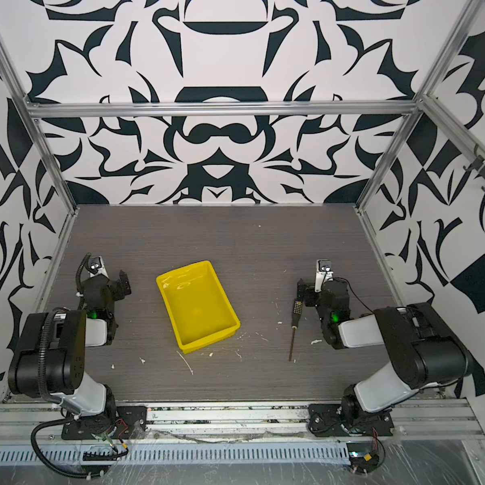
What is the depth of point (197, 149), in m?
1.086
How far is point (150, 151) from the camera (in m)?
1.094
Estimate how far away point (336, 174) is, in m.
1.166
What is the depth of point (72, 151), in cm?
109.4
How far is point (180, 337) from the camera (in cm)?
82.2
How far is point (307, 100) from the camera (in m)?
0.961
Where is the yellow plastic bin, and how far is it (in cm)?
(199, 312), 95.5 cm
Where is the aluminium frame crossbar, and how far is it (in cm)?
(28, 109), 93.5 cm
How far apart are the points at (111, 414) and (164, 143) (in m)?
0.823
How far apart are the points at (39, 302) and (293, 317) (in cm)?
82.7
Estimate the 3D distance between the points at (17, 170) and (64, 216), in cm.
35.2
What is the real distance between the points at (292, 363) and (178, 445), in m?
0.360
